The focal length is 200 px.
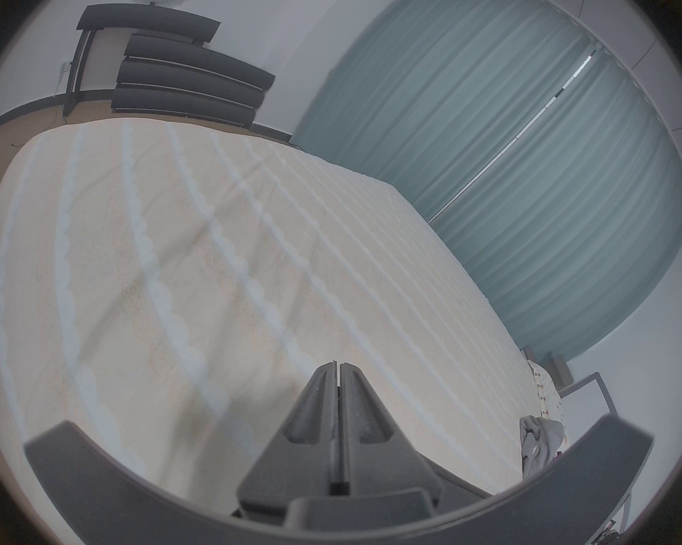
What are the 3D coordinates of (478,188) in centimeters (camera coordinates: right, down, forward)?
(93.4, -56.8, 110.3)

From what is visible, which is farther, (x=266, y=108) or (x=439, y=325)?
(x=266, y=108)

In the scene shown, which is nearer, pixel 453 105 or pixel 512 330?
pixel 453 105

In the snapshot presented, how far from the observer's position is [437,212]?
1288 millimetres

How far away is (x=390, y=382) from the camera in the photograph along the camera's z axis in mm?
209

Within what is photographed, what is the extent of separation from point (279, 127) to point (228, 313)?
2297 millimetres

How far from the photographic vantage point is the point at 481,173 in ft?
3.489

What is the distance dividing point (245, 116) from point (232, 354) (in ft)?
6.779

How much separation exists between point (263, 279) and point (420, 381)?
242 millimetres

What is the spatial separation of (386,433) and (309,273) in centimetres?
19.8

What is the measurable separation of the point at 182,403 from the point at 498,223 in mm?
1605

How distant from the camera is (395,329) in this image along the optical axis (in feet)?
0.899

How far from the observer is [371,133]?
4.496 feet

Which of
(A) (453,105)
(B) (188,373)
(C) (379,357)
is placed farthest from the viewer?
(A) (453,105)

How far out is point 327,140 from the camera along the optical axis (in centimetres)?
160.7

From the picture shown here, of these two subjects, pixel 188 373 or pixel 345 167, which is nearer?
pixel 188 373

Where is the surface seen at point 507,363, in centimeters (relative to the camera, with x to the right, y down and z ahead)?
(64.0, 35.5, 57.7)

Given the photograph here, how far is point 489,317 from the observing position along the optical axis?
771mm

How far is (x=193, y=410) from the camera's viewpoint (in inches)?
3.64

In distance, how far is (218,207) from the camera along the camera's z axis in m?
0.204

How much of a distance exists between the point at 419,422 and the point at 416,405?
2.3 cm

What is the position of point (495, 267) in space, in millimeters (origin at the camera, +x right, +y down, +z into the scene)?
(1099, -33, 1180)

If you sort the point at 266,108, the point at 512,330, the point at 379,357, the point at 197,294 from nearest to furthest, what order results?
the point at 197,294, the point at 379,357, the point at 512,330, the point at 266,108
